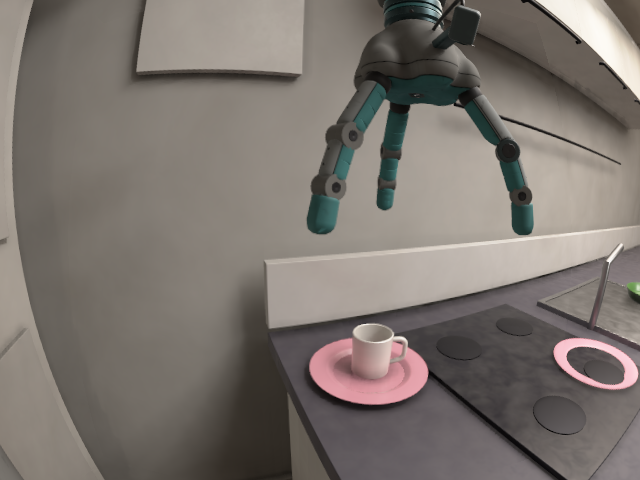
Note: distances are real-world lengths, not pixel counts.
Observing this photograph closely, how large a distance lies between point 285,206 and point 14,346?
79.5cm

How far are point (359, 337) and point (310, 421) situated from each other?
0.23 m

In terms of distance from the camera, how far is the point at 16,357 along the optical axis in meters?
0.44

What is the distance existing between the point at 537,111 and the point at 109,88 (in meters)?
1.72

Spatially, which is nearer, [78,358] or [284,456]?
[78,358]

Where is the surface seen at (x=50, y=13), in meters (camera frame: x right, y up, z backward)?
(-0.782, 0.657, -0.521)

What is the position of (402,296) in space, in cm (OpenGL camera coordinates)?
(25.2, -17.2, -94.6)

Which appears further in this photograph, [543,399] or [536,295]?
[536,295]

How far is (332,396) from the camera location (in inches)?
22.81

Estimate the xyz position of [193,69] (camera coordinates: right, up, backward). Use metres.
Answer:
(-0.326, 0.440, -0.702)

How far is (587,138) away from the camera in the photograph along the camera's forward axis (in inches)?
56.86

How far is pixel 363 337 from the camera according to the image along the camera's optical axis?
684 millimetres

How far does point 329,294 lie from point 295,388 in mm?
306

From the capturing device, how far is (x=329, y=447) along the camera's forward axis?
1.458 ft

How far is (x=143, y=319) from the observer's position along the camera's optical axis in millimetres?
815

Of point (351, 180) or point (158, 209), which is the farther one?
point (351, 180)

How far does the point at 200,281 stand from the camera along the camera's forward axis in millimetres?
856

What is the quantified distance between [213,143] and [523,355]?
3.182 ft

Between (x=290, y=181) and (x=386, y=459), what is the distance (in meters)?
0.72

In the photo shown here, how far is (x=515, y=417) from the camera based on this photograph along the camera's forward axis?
45.1 centimetres

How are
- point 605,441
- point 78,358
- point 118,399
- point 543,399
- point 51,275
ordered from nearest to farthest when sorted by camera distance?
point 605,441
point 543,399
point 51,275
point 78,358
point 118,399

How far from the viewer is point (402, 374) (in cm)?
63.9

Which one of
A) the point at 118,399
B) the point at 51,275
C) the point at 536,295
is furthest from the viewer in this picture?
the point at 536,295
